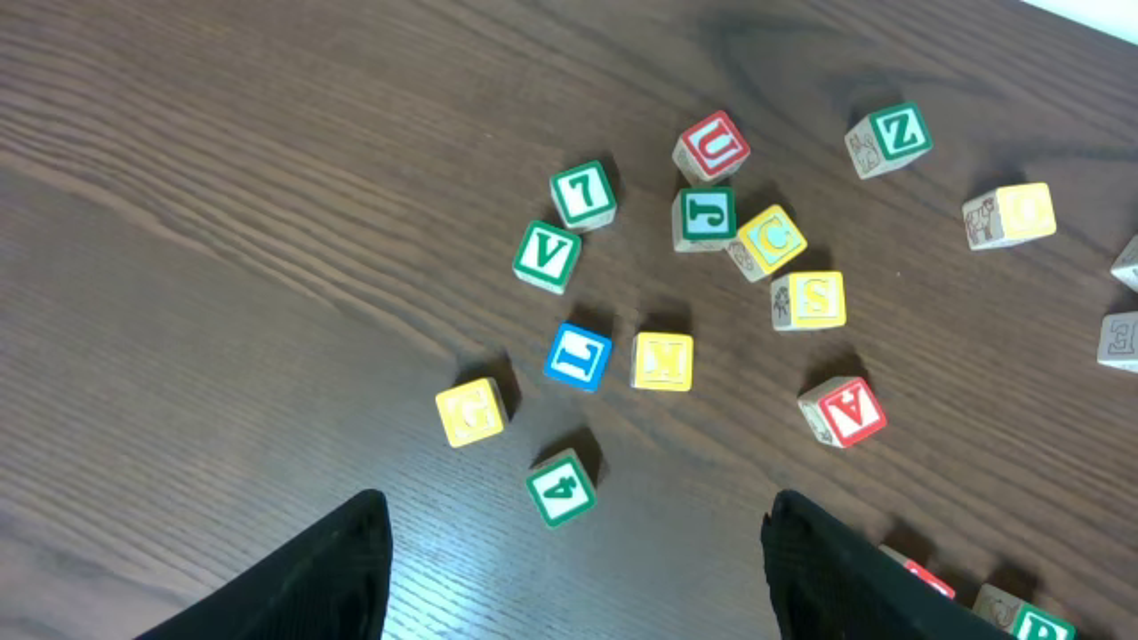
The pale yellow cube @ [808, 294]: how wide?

approximately 3.7 centimetres

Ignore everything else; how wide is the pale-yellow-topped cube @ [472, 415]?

approximately 3.3 centimetres

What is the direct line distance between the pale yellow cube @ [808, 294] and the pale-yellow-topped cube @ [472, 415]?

approximately 19.4 centimetres

